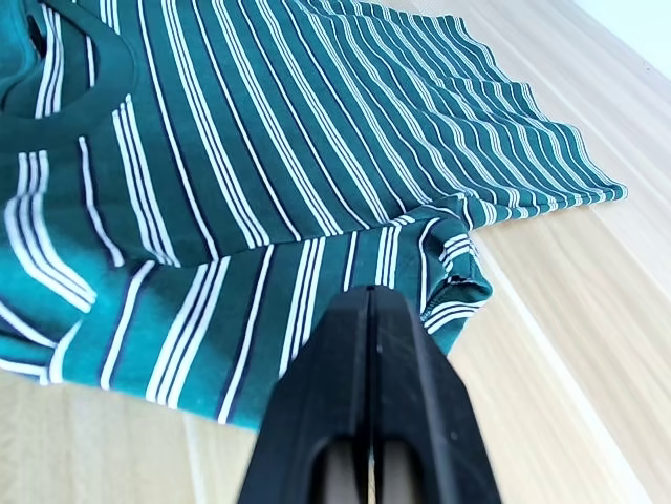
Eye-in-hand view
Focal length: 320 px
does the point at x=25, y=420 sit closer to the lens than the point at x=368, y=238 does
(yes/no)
Yes
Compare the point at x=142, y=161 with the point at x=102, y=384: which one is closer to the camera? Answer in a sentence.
Comparing the point at x=142, y=161 with the point at x=102, y=384, the nearer to the camera is the point at x=102, y=384.
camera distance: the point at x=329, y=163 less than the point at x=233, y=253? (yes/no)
No
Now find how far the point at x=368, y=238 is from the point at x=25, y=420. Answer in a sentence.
The estimated distance from the point at x=368, y=238 to the point at x=25, y=420 is 14.9 centimetres.
